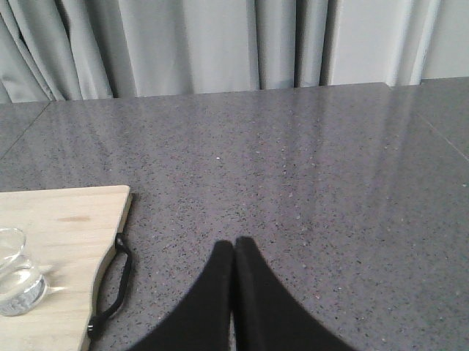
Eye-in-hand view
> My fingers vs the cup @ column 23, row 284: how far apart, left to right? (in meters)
left 0.176 meters
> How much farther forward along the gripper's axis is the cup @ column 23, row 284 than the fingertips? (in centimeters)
15.1 centimeters
